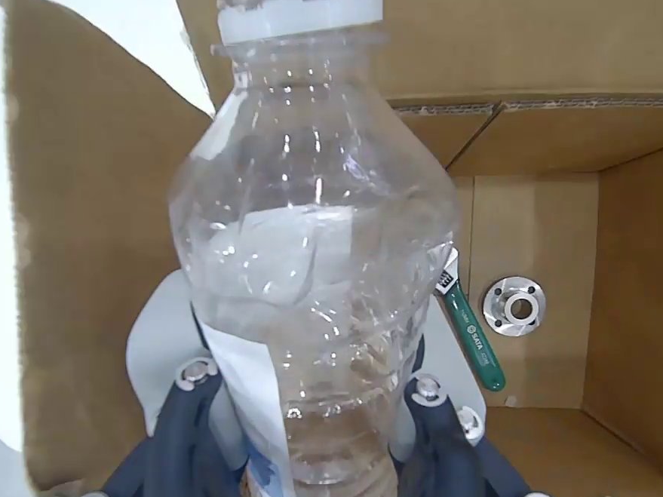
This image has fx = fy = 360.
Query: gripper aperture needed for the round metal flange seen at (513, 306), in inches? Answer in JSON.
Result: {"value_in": 2.1}
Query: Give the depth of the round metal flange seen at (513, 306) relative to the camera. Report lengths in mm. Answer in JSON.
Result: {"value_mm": 310}
